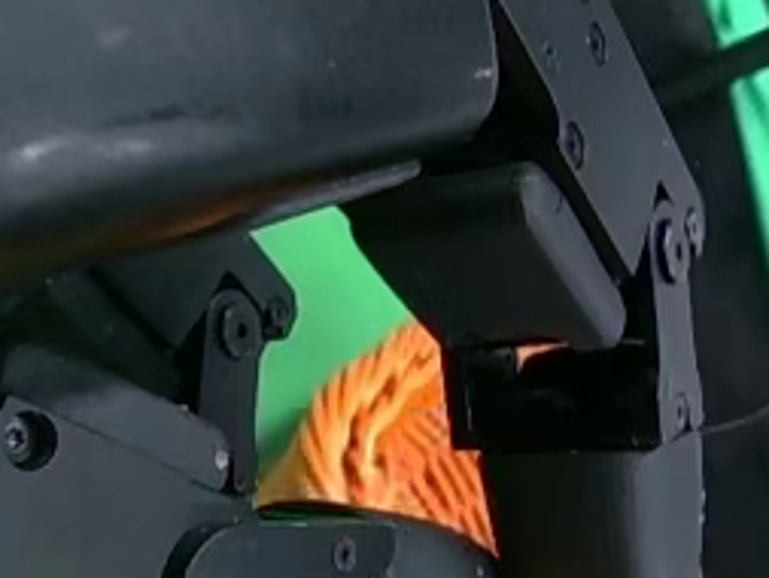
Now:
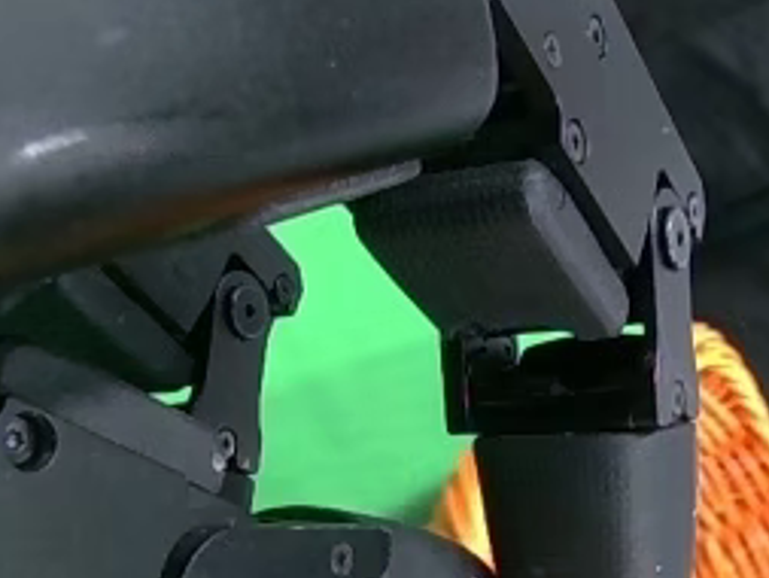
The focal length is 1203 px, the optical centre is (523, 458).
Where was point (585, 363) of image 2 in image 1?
moved
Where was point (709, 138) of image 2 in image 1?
hidden
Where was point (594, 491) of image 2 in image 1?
moved
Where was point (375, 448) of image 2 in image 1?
hidden
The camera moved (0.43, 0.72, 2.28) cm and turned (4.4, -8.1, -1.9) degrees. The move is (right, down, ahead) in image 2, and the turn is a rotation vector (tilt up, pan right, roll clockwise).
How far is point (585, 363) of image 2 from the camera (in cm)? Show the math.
Match in image 1: it moved, so can't triangulate
Estimated depth ≈ 15.0 cm
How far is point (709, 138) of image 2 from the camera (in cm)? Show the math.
Match in image 1: hidden, so can't triangulate
Estimated depth ≈ 82.8 cm
